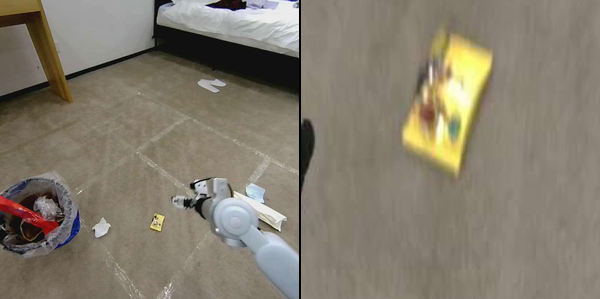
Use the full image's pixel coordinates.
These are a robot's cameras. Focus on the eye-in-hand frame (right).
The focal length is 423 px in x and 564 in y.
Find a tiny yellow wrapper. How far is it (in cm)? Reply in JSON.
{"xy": [447, 101], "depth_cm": 37.7}
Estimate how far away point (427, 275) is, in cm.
36.9
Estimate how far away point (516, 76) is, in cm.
37.1
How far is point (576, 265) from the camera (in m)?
0.345
